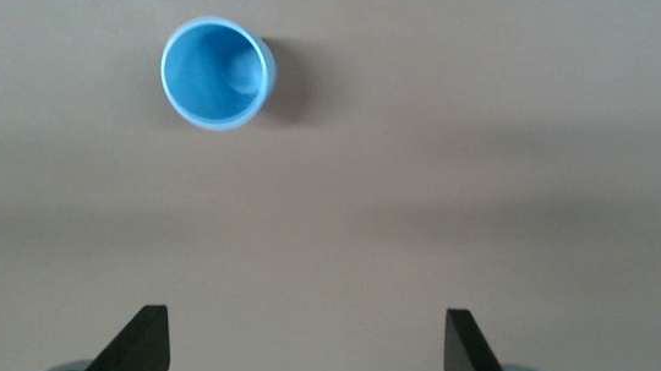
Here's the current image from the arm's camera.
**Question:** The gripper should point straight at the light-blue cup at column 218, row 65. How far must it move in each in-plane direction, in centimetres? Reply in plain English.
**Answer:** To center the light-blue cup at column 218, row 65 on the tool axis, the gripper moves 10.0 centimeters left and 10.2 centimeters up.

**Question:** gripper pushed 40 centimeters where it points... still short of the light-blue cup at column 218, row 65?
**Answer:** No

